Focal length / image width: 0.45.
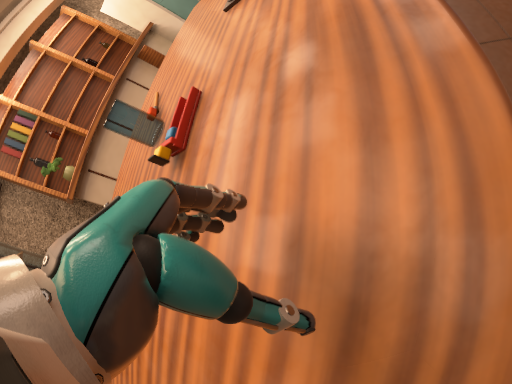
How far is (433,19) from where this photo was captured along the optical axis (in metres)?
0.132

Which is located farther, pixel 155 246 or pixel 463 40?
pixel 463 40

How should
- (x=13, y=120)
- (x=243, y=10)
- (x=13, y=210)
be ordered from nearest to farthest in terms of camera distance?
(x=243, y=10)
(x=13, y=120)
(x=13, y=210)

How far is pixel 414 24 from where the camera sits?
147mm

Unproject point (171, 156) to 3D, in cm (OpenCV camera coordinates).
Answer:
(-16.6, -7.0, 43.4)

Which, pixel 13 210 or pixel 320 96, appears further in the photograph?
pixel 13 210

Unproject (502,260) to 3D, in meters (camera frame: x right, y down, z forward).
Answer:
(0.141, 0.039, 0.075)

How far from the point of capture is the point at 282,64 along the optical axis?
27.4 centimetres

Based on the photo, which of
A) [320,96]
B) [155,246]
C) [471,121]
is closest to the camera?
[155,246]

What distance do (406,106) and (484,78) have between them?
74 mm

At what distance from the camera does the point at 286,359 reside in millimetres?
155

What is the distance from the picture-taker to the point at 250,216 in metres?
0.234

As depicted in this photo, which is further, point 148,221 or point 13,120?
point 13,120

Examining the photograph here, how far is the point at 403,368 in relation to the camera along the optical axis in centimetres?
9.5

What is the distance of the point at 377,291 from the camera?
0.128 m

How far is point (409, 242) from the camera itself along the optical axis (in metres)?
0.123

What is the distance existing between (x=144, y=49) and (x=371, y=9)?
9.751 ft

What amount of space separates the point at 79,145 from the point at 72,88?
82.8cm

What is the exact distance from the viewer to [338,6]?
22.9cm

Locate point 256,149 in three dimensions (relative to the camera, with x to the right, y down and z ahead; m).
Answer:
(0.001, -0.048, 0.259)

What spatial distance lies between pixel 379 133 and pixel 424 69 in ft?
0.241

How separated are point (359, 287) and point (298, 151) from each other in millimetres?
131

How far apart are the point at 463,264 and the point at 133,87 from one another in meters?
3.046
